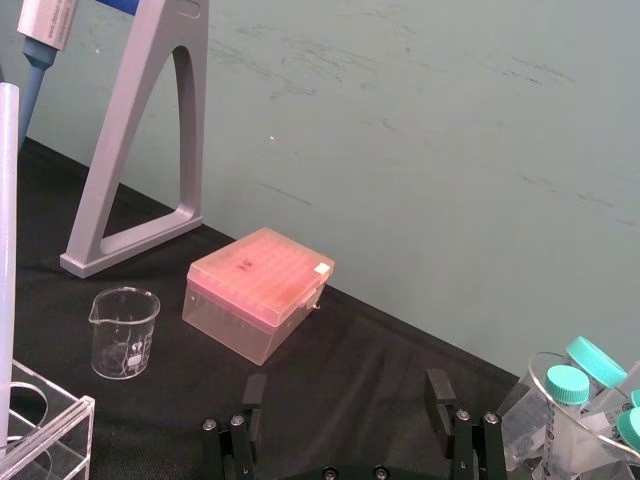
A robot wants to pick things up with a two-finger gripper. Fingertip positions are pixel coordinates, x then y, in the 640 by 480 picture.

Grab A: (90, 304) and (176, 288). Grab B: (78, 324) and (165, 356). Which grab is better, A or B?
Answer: B

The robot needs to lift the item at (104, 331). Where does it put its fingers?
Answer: [[69, 338], [171, 339]]

